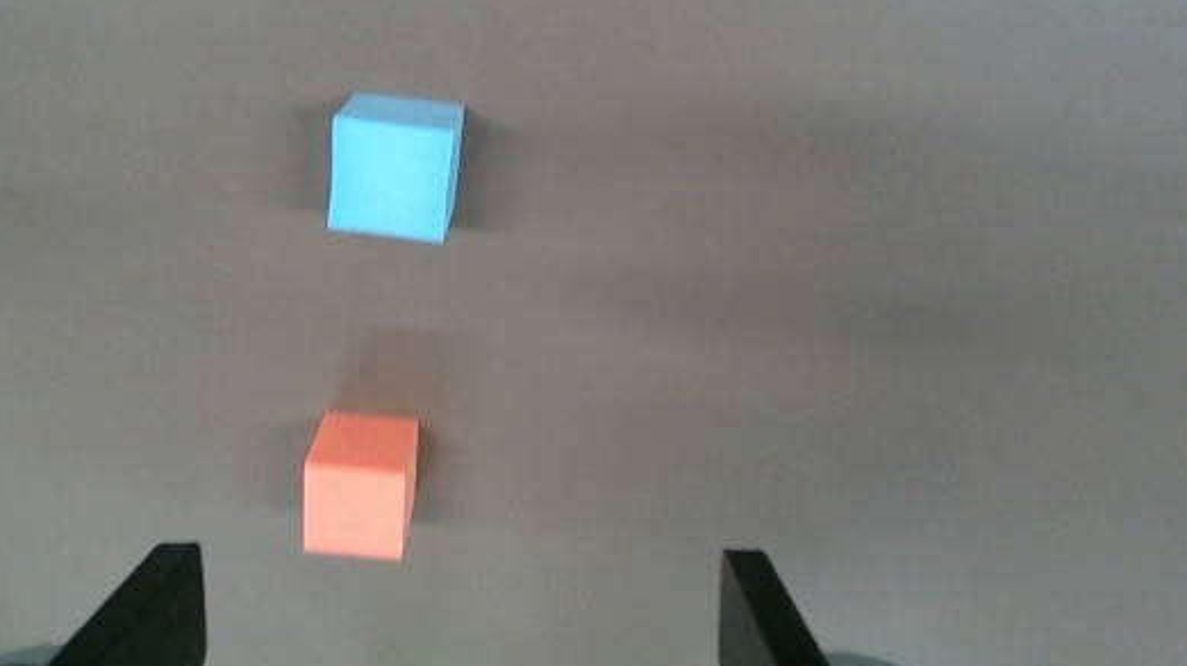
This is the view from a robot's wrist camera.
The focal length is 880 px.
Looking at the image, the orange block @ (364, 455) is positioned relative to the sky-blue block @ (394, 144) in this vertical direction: down.
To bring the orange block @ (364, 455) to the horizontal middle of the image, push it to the right.
